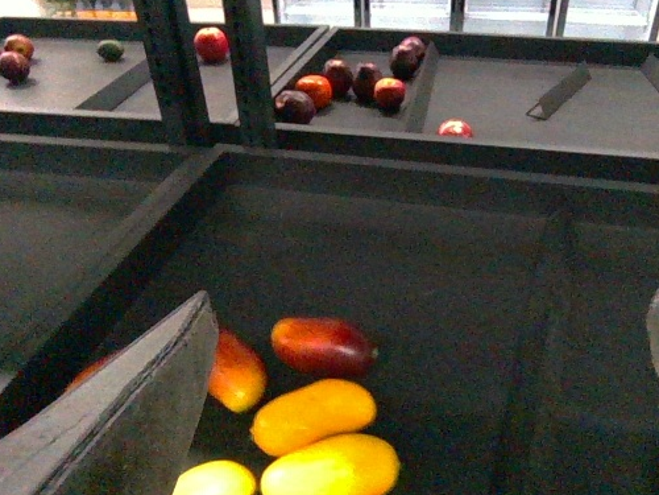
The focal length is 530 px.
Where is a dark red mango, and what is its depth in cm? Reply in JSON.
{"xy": [323, 346], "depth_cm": 55.9}
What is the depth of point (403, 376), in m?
0.585
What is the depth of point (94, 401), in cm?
7.0
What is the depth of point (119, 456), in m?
0.069
